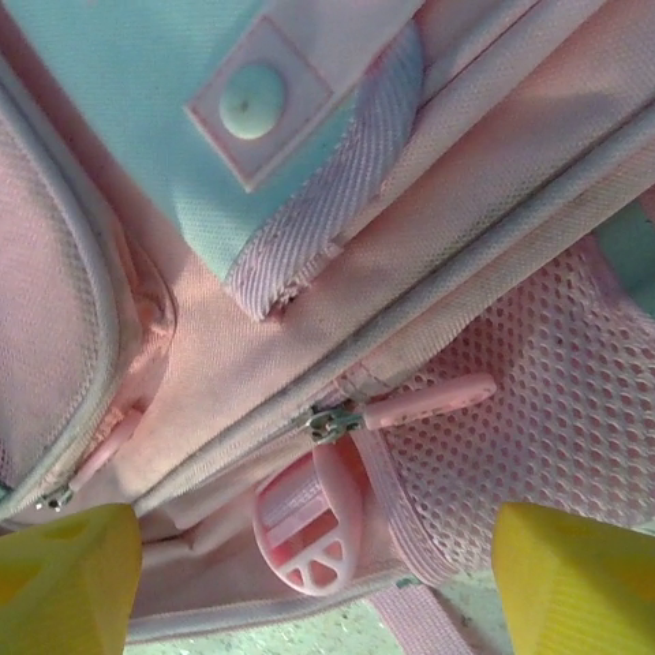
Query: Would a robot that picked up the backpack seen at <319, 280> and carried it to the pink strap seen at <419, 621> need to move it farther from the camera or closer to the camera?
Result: farther
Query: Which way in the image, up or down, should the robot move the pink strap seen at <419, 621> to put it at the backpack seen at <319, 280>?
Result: up
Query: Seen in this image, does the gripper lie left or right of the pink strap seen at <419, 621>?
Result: left
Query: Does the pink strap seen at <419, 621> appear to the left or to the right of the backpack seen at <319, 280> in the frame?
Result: right
